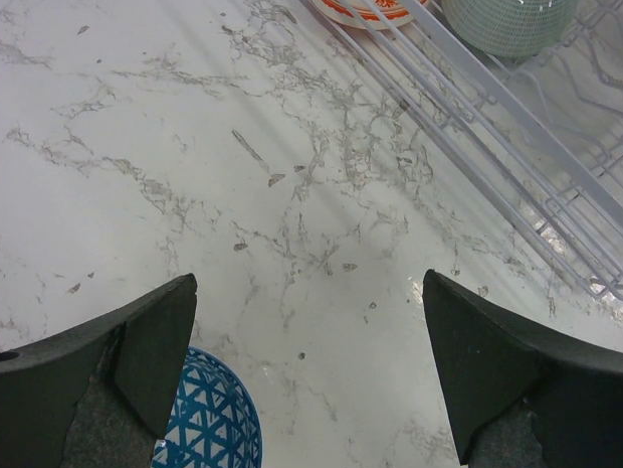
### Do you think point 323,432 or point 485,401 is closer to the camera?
point 485,401

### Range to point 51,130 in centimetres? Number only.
32.6

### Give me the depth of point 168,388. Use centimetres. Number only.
12.0

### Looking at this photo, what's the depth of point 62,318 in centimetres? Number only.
28.7

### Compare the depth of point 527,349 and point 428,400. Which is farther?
point 428,400

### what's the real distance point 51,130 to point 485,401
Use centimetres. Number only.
37.0

